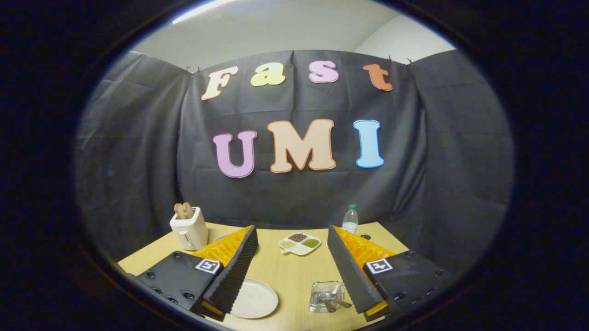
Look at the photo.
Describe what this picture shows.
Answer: A gripper with black and orange jaws faces a light wooden table holding a toaster with bread, a plate, a divided dish, a clear container and a bottle, with colourful letters reading "Fast UMI" on a black curtain behind.
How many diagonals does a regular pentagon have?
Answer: A regular pentagon has five diagonals.
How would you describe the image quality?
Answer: Fisheye view with dark corners, fairly clear
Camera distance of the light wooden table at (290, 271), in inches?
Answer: 17.0 inches
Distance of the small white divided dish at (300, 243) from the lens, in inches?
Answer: 24.0 inches
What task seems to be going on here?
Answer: Probably preparing toast or a simple meal
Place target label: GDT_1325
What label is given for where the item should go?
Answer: GDT_1325
